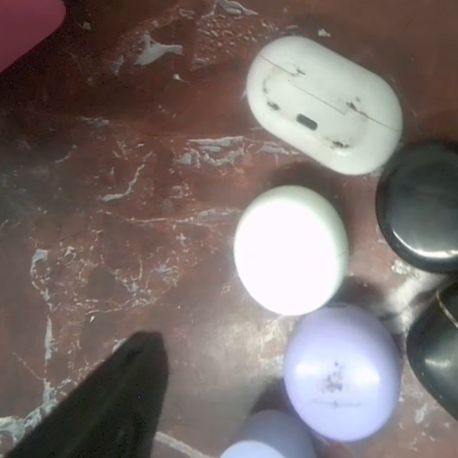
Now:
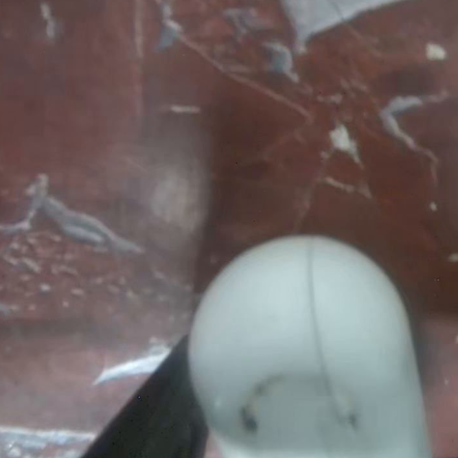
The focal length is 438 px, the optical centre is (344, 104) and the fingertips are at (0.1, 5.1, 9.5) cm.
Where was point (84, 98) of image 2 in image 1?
out of view
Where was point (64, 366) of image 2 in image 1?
[227, 91]
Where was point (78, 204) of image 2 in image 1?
out of view
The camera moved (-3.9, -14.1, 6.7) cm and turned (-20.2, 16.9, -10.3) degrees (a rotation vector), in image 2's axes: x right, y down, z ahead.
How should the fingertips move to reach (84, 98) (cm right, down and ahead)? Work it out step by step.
In image 1: out of view, so can't triangulate
Depth ≈ 7.7 cm
Right of the camera = (x - centre x) * depth / focal length = (84 - 344) * 7.7 / 438 = -4.6 cm
Down from the camera = (y - centre y) * depth / focal length = (98 - 104) * 7.7 / 438 = -0.1 cm
Offset = (right, down, depth) - fingertips = (-4.6, -0.1, 7.7) - (0.1, 5.1, 9.5) = (-4.7, -5.2, -1.8) cm
If I closed now, would that point be between the fingertips? no
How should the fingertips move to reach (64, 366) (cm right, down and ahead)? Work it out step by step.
In image 1: (227, 91)
Lens distortion: small
With the camera's turn undone = (227, 91) rotated by (20.2, -16.9, 10.3) degrees = (73, -127)
Shift in y = -127 - 366 = -493 px
Pixels from centre = -127 - 104 = -231 px
Depth = (focal length * move down - pixels from centre * move ahead) / shift = (438 * (-14.1) - (-231) * 6.7) / (-493) = (-6175.8 - (-1547.7)) / (-493) = -4628.1 / (-493) = 9.4 cm
Right of the camera ≈ -6.0 cm
Down from the camera ≈ 5.2 cm
Offset = (right, down, depth) - fingertips = (-6.0, 5.2, 9.4) - (0.1, 5.1, 9.5) = (-6.1, 0.1, -0.1) cm
If I closed now, would that point be between the fingertips? no
